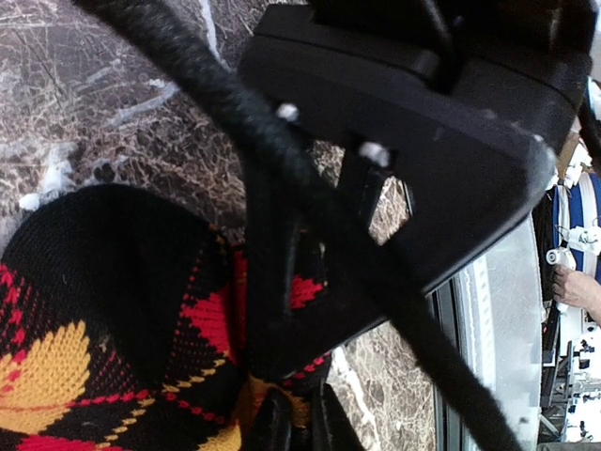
In the left-right direction, the knit at pixel (x=124, y=288) is displaced from the claw by 41 mm left.
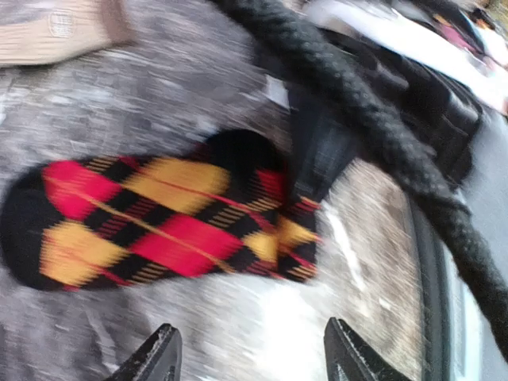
In the left-right direction, the tan sock at pixel (x=78, y=27) is displaced from the claw by 142 mm left.
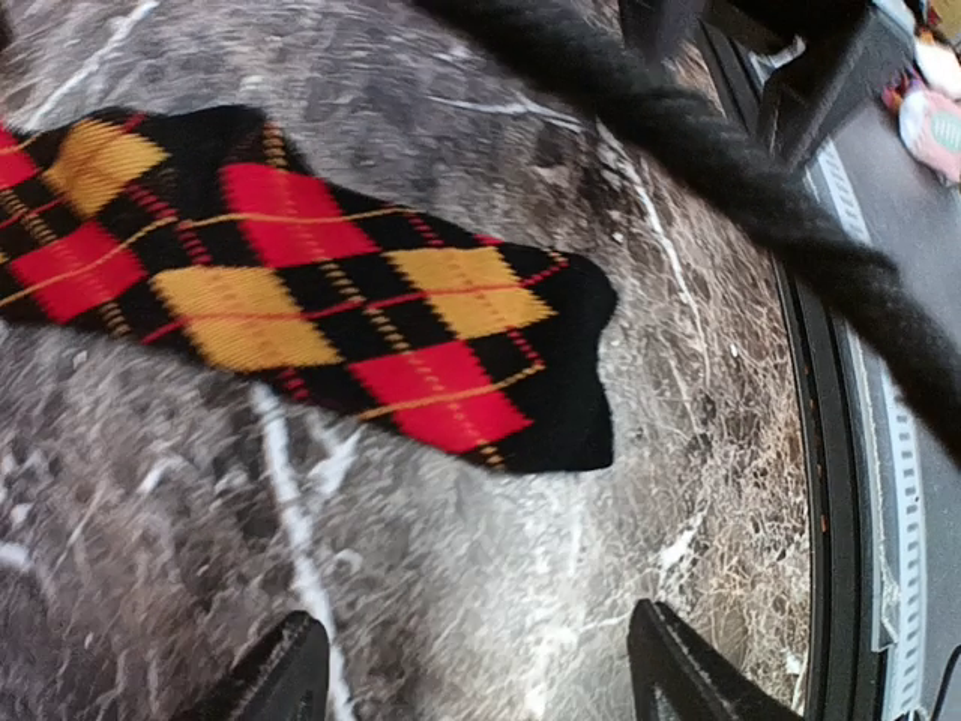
In the left-right direction, the argyle sock at pixel (x=185, y=233) is displaced from the claw by 90 mm left.
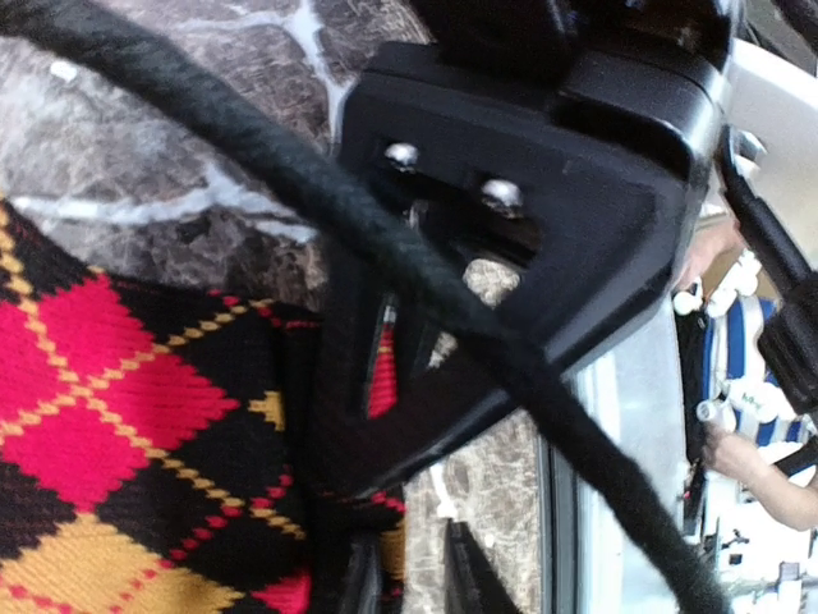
In the left-right direction, the knit at pixel (x=155, y=402) is displaced from the claw by 45 mm left.
